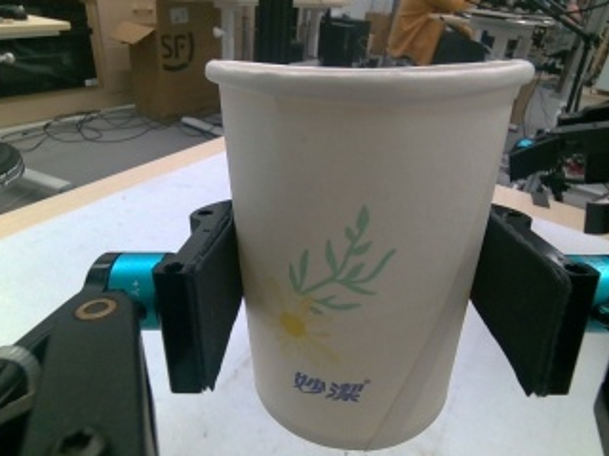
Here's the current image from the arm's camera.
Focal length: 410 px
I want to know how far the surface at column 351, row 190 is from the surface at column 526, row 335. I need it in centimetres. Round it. 4 centimetres
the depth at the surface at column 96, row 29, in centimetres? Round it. About 235 centimetres.
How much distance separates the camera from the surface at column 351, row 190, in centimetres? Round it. Estimated at 7 centimetres.
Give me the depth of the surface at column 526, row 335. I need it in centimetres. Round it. The depth is 7 centimetres.
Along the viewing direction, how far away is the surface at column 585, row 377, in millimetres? Somewhere near 269 millimetres.
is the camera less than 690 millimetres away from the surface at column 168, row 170 Yep.
